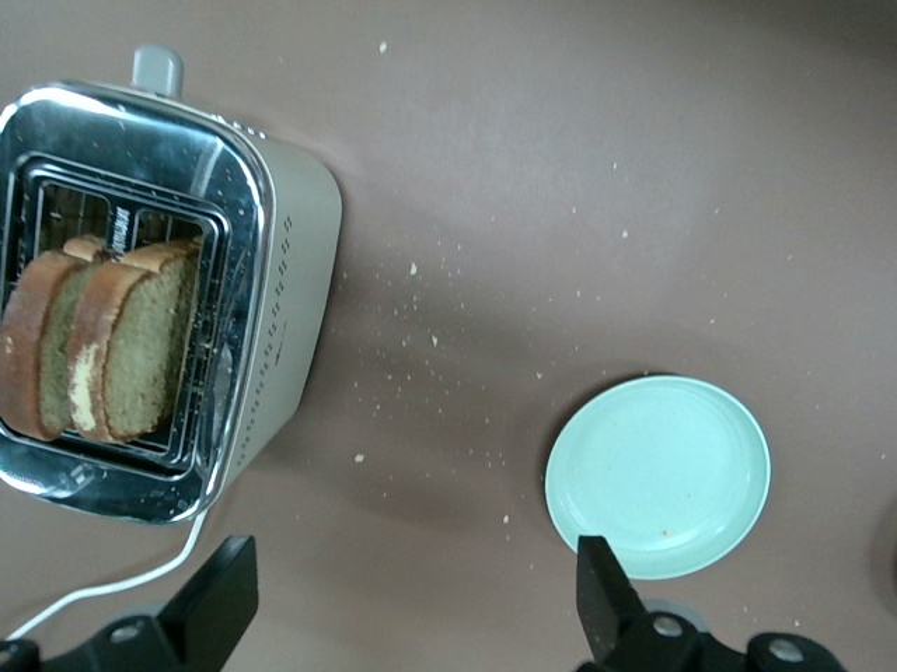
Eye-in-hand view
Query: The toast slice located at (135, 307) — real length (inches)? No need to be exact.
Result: 4 in
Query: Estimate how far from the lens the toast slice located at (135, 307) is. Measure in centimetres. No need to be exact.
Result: 27 cm
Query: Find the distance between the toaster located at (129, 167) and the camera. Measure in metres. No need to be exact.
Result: 0.28 m
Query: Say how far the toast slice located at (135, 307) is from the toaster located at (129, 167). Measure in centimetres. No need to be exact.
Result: 8 cm
